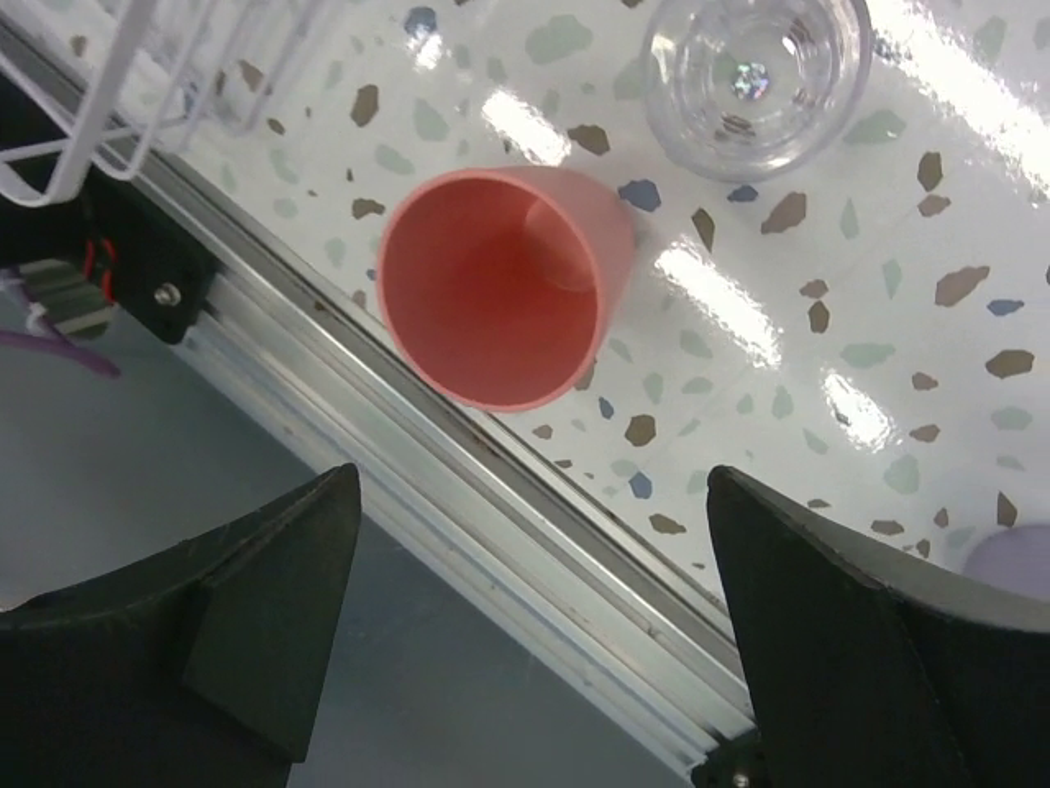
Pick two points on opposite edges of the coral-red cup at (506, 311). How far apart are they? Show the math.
Physical size: about 7.7 cm
Endpoints: (506, 168), (506, 411)
Apparent size = 411 - 168 = 243 px
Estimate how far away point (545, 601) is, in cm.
38.8
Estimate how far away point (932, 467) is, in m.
0.28
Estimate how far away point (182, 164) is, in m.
0.35
